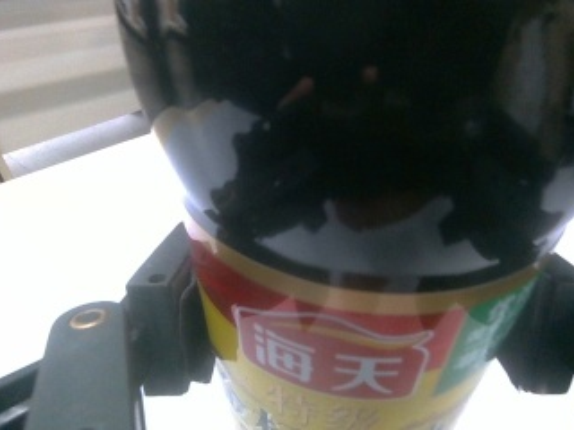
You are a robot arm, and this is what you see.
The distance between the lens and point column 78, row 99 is 133.1 cm.
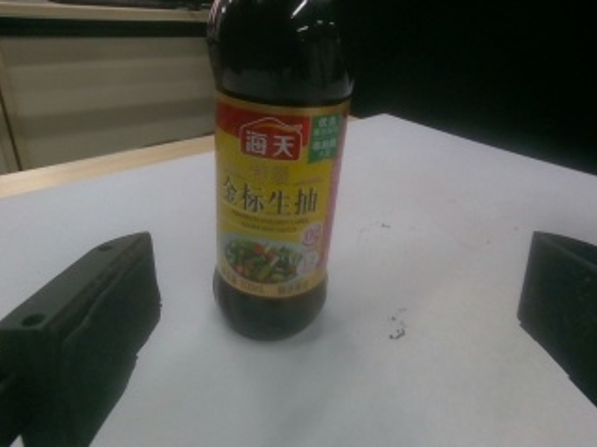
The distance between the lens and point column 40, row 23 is 89.1 cm.
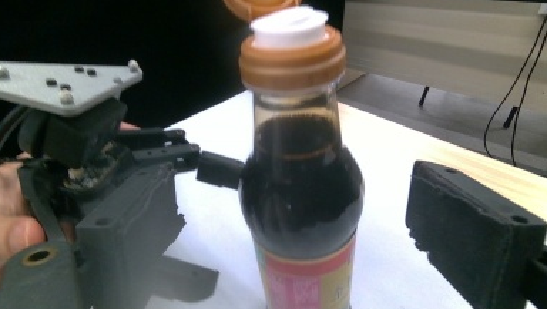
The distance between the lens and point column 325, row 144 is 12.7 cm.
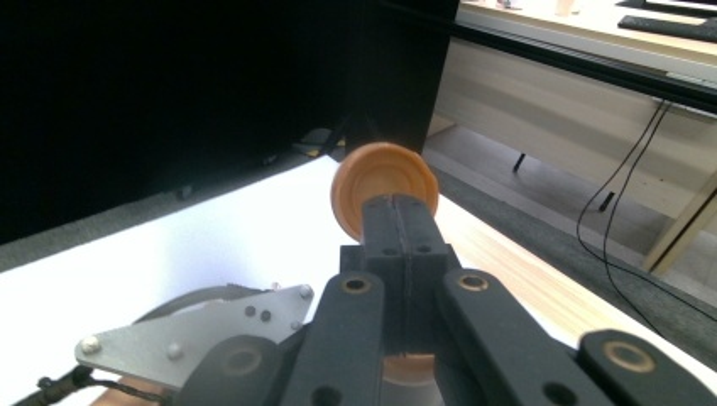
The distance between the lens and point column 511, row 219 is 157.5 cm.
